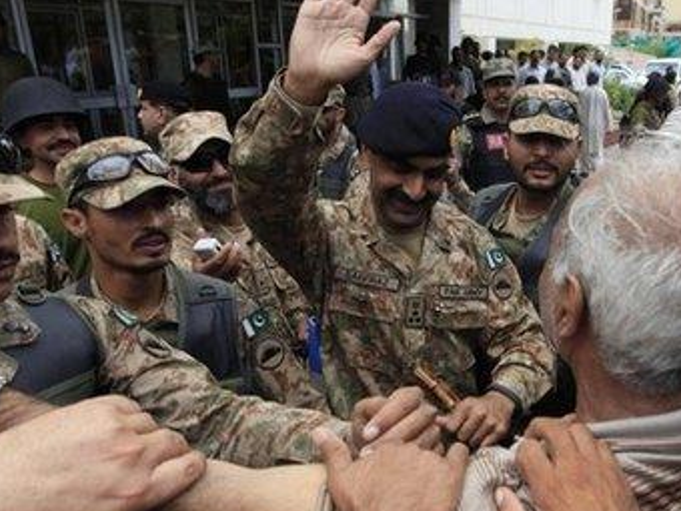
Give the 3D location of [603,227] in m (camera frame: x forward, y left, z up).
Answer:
(1.09, -0.45, 0.05)

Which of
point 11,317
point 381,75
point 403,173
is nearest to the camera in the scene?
point 11,317

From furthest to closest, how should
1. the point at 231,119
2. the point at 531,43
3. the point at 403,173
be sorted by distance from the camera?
the point at 531,43 > the point at 231,119 > the point at 403,173

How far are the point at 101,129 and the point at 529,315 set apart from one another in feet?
25.7

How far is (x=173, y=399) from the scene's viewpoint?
5.88 feet

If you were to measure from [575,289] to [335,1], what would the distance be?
3.99 feet

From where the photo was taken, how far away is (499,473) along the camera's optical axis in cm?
114

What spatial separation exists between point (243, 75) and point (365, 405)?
36.1 feet

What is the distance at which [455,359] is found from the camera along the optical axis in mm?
2570

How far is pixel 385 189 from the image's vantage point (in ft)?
8.28

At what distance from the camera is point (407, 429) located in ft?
4.47

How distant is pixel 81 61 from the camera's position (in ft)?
28.9

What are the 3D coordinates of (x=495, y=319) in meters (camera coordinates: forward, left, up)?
(2.55, -0.62, -0.25)

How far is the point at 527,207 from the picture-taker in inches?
137

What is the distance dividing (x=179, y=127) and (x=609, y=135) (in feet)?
25.2

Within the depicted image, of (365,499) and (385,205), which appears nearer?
(365,499)

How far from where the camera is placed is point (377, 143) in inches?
95.9

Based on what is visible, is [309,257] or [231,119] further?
[231,119]

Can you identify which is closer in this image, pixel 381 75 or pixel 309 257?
pixel 309 257

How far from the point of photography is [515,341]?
2.53 m

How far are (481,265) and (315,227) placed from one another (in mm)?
696

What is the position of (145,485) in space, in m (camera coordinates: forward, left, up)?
(1.04, 0.30, -0.36)

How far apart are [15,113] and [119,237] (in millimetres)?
1733
